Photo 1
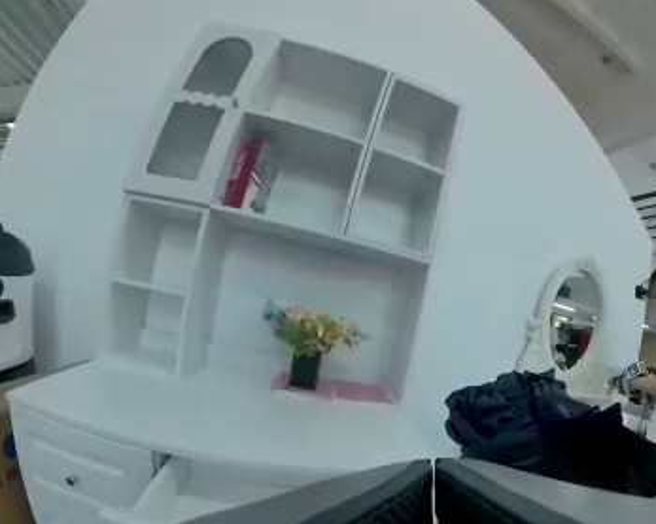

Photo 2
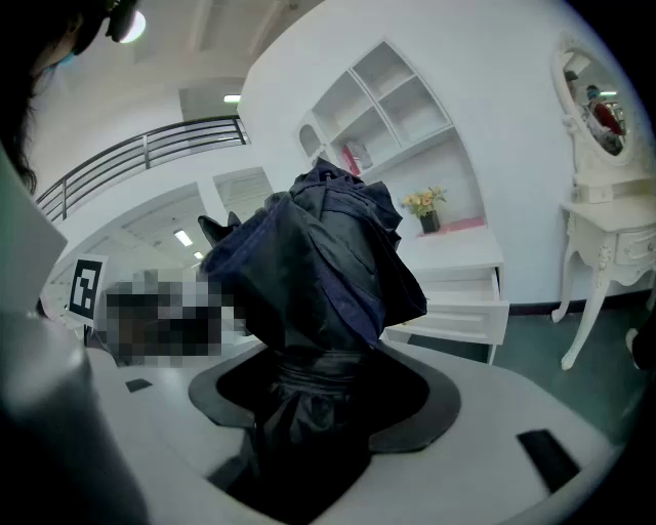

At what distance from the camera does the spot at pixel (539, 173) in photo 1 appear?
Approximately 123.8 centimeters.
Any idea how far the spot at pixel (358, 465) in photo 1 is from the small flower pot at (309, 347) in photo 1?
I get 41.4 centimeters.
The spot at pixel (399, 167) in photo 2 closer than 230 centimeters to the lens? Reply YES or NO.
YES
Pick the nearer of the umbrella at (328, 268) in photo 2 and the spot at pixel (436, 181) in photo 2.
The umbrella at (328, 268) in photo 2 is nearer.
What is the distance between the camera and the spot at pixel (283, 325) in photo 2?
The depth is 7.8 centimeters.
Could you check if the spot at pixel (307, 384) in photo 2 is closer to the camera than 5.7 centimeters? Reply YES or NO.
NO
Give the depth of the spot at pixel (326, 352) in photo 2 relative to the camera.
Maybe 7.8 centimeters.
